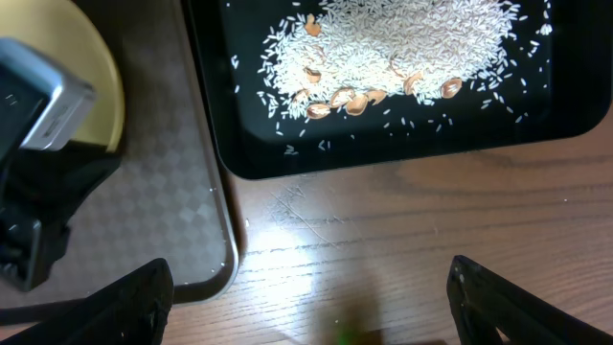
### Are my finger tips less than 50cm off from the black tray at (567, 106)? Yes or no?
Yes

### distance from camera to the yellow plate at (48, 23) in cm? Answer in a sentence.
By my estimate, the yellow plate is 25.1cm from the camera.

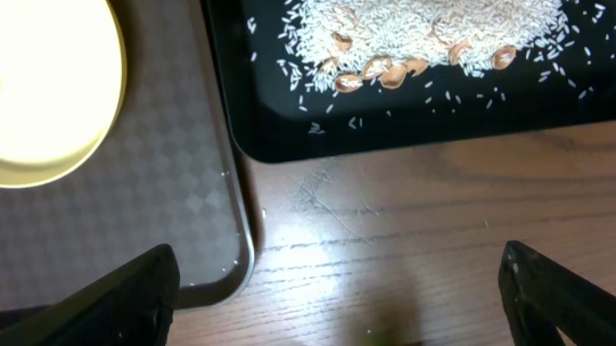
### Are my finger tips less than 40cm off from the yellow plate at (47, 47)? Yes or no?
Yes

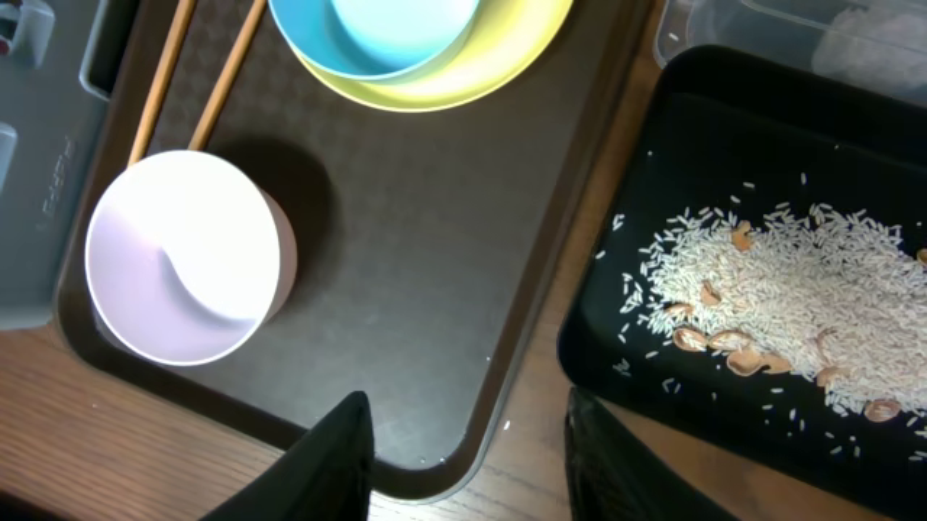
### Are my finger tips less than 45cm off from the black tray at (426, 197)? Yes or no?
Yes

